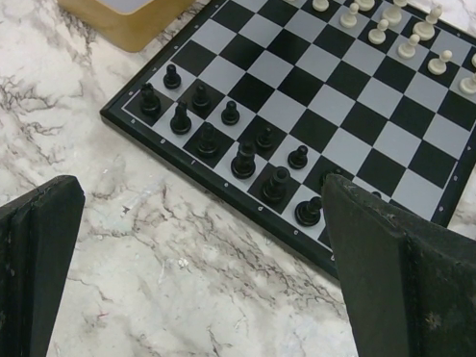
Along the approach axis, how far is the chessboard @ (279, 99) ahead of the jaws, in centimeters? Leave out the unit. 17.5
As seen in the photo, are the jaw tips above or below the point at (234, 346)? above
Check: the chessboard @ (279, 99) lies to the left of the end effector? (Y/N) N
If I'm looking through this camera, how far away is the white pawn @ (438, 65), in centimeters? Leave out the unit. 38.2
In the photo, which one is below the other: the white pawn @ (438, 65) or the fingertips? the fingertips
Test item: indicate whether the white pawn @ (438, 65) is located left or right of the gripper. right
